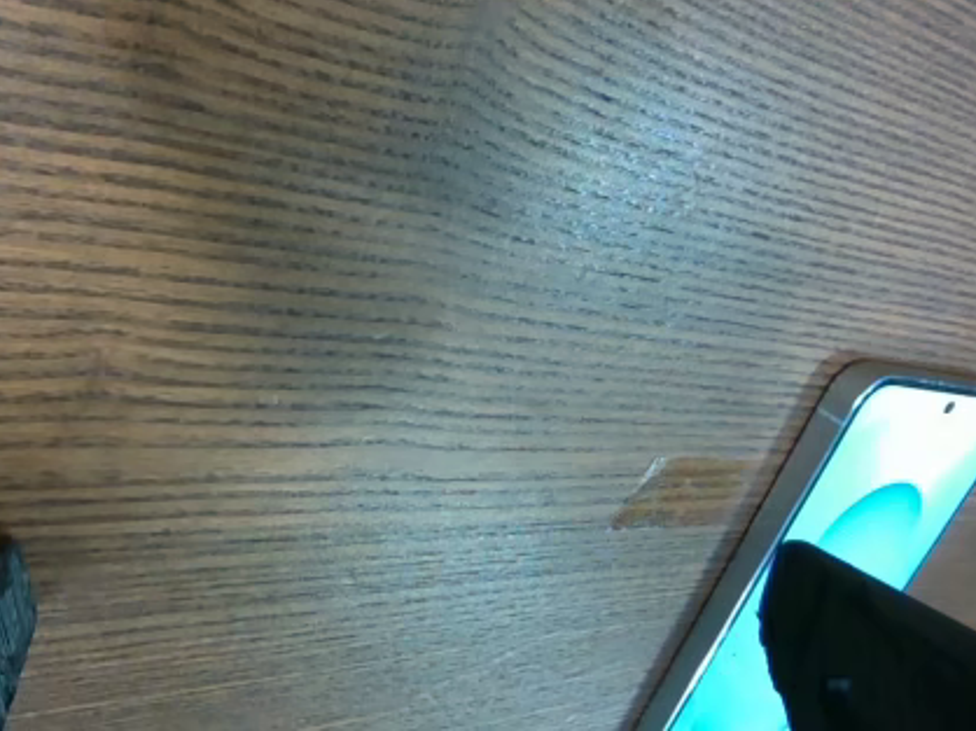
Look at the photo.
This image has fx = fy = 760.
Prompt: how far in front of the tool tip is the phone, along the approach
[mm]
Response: Approx. 67 mm

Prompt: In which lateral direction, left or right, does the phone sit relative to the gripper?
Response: Right

